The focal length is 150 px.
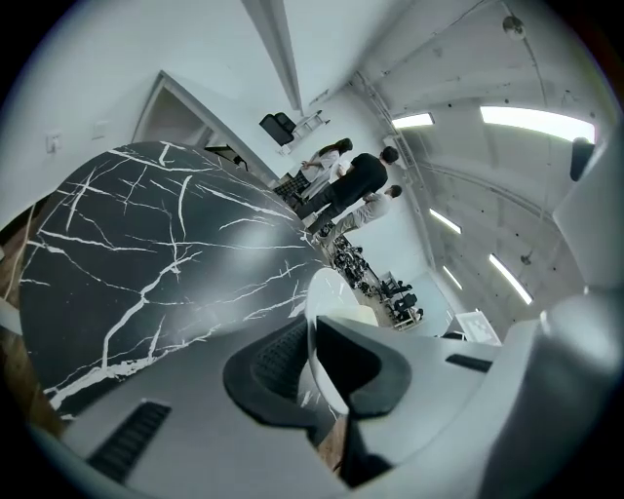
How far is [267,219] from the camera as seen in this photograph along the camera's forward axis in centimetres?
44.8

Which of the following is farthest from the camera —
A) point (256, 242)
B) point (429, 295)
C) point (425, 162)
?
point (429, 295)

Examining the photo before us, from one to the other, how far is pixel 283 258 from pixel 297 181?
2129 millimetres

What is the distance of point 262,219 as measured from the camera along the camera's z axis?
0.426 m

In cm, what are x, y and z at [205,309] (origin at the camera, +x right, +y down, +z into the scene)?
(-15.0, 8.9, 17.3)

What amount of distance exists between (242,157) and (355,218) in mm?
2014

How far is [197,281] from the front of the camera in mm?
185

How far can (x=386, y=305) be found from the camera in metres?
5.013

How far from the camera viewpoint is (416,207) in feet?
13.804

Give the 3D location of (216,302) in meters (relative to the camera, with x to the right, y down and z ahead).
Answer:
(-0.142, 0.085, 0.193)

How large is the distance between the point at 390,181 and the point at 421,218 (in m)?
1.750

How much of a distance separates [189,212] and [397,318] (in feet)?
20.816

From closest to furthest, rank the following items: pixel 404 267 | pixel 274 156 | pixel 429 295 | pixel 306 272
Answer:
1. pixel 306 272
2. pixel 274 156
3. pixel 429 295
4. pixel 404 267

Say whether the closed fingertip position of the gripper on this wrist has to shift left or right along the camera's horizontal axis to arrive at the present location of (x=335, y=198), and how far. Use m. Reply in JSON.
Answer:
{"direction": "right", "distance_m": 0.314}

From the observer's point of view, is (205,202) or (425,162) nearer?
(205,202)

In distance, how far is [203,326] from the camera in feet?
0.514

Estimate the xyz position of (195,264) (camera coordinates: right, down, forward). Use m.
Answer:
(-0.181, 0.028, 0.196)

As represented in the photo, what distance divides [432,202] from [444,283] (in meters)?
3.374

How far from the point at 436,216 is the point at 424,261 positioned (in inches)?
126.09

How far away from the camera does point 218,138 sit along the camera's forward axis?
1.486 meters

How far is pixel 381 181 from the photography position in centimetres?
163.0

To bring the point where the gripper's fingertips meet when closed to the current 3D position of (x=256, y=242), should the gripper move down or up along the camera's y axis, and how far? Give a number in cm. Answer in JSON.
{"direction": "up", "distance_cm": 6.4}

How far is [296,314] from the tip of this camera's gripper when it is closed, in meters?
0.232

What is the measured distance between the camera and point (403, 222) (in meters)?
4.857

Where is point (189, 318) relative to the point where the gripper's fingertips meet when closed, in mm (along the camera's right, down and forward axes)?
(-167, 41, 39)

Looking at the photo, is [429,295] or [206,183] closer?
[206,183]

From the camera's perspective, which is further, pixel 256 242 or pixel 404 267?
pixel 404 267
